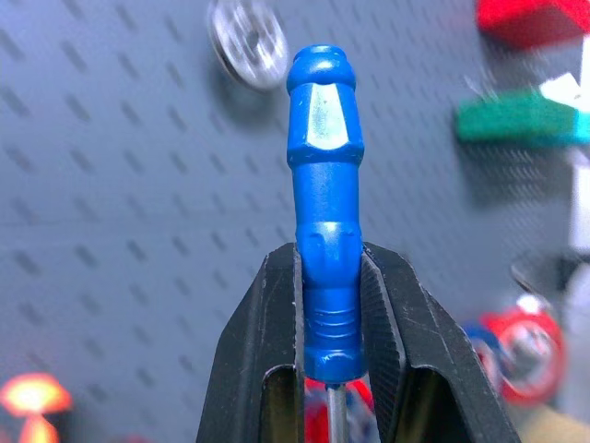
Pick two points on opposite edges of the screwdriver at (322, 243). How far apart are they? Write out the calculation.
Real size ≈ 1.7 cm
Edge pixels: (297, 244), (362, 243)
Size in pixels = √((362 - 297)² + (244 - 243)²) = 65 px
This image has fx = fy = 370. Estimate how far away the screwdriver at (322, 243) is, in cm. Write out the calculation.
Distance from the camera = focal length · real size / size in pixels = 370 · 1.7 / 65 = 9.7 cm
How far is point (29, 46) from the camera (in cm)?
20.6
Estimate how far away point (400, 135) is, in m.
0.399
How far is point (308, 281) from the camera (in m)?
0.094
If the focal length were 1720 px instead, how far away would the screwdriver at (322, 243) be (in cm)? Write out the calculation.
Distance from the camera = focal length · real size / size in pixels = 1720 · 1.7 / 65 = 45.0 cm
